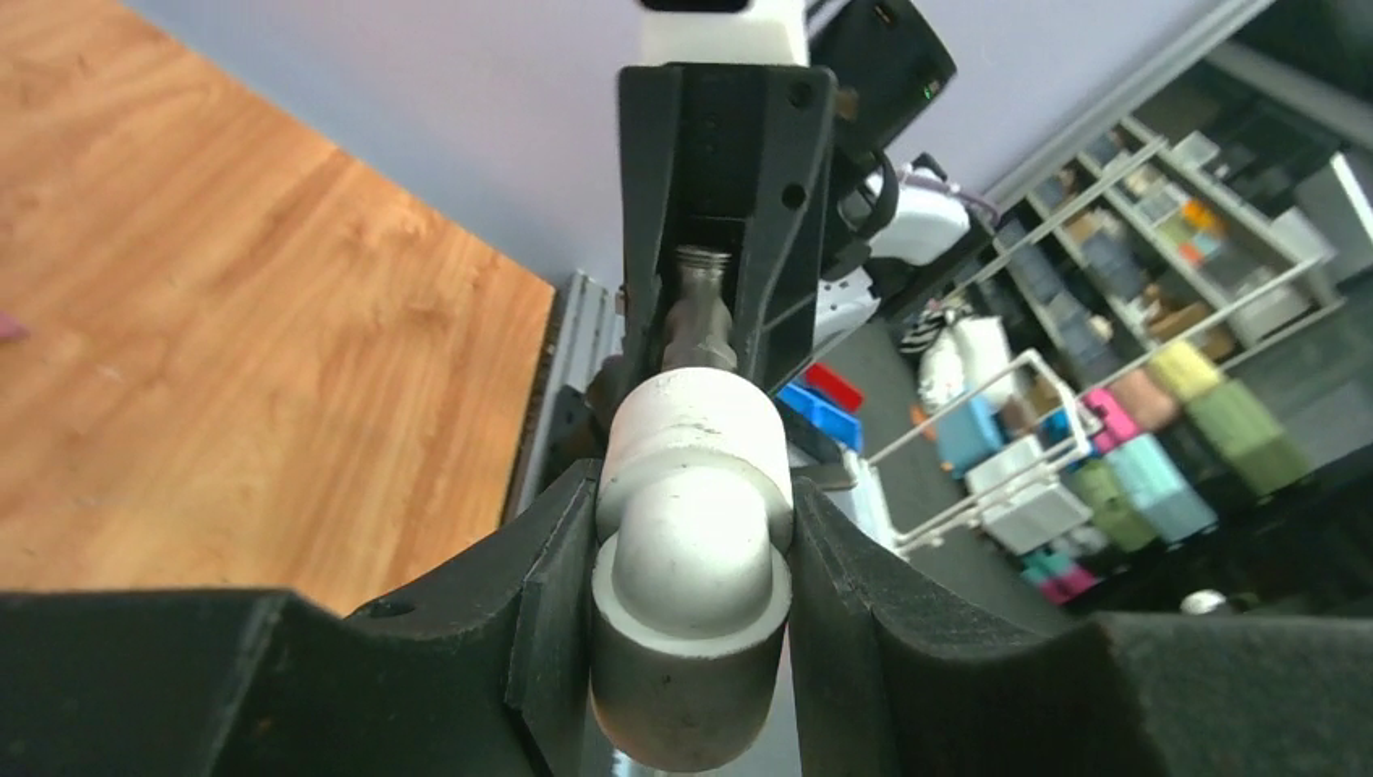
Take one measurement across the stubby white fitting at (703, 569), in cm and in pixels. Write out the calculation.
True span ≈ 3.1 cm
Edge pixels: (595, 567), (787, 572)
Span in the image = √((787 − 595)² + (572 − 567)²) = 192 px
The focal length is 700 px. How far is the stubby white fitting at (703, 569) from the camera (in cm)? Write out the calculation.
Depth = focal length × true span / span in the image = 700 × 3.1 / 192 = 11.3 cm
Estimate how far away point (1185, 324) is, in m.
3.975
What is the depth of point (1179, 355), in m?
3.828
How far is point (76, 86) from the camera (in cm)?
52.5
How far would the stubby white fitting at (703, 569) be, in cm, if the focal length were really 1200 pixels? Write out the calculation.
Depth = focal length × true span / span in the image = 1200 × 3.1 / 192 = 19.4 cm
